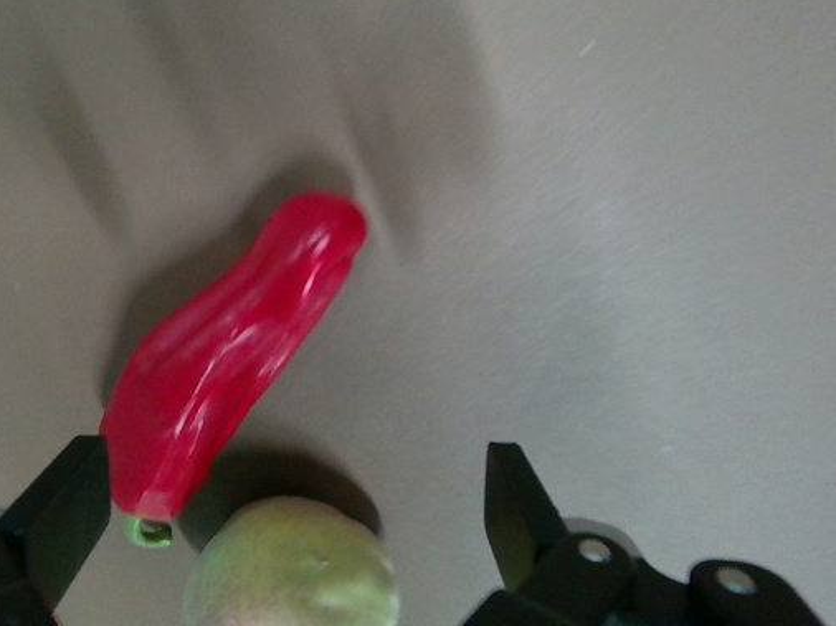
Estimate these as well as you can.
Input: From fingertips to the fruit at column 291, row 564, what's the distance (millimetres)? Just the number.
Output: 72
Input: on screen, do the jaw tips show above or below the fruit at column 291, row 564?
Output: above
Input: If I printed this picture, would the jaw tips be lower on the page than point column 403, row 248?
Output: yes
